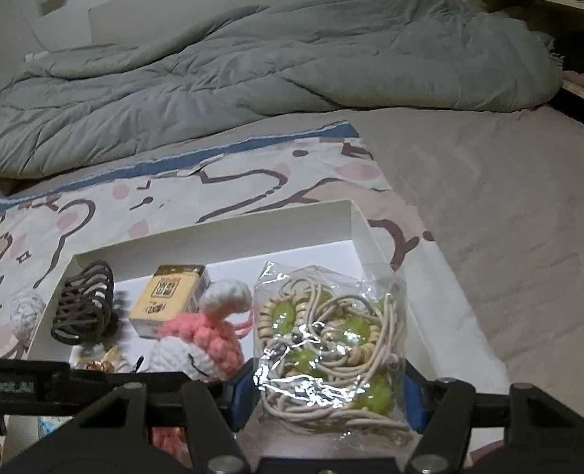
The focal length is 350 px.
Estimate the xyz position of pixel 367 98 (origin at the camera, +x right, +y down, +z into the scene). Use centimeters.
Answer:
(15.8, -30.9, 71.4)

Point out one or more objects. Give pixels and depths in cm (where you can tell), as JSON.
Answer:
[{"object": "doll", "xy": [202, 342], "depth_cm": 17.0}, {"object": "grey duvet", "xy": [277, 67], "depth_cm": 70.4}, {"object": "white ball", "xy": [26, 314]}, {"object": "cartoon-print blanket", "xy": [239, 179], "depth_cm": 49.3}]

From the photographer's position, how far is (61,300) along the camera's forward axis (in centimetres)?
28.3

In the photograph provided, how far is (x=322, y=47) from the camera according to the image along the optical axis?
74.8 centimetres

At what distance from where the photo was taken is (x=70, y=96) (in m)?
0.742

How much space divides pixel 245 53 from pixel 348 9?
37.2cm

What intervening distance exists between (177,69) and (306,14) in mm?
389

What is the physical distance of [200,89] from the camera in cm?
70.3

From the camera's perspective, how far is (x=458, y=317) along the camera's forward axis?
250 mm

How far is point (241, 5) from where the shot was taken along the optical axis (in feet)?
3.202

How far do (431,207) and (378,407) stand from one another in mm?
367

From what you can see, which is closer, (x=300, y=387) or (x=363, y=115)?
(x=300, y=387)

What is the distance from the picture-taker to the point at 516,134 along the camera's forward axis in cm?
60.0

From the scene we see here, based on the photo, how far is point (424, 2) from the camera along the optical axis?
2.789 feet

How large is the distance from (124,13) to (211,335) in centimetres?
126.4

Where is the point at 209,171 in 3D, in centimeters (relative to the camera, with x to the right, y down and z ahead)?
(-12.7, -10.1, 51.7)

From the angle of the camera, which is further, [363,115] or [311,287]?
[363,115]

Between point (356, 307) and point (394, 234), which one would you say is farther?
point (394, 234)
